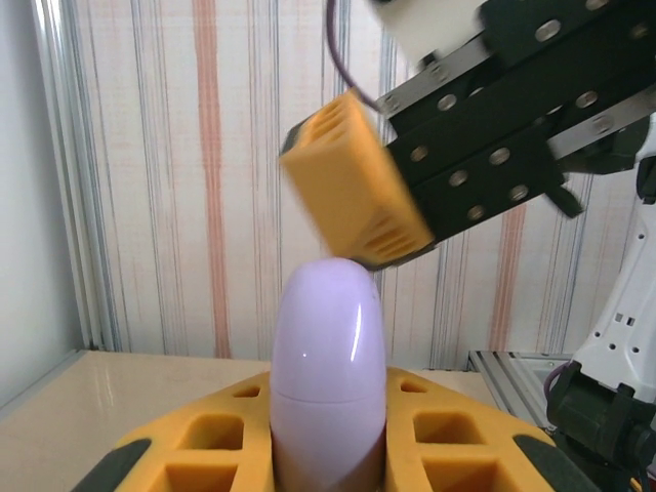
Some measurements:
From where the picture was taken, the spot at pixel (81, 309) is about 31in away.
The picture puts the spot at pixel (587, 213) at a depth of 27in.
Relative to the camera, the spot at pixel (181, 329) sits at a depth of 31in.
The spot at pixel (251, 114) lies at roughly 27in from the camera.
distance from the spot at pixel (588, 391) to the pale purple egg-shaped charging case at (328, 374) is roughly 18in
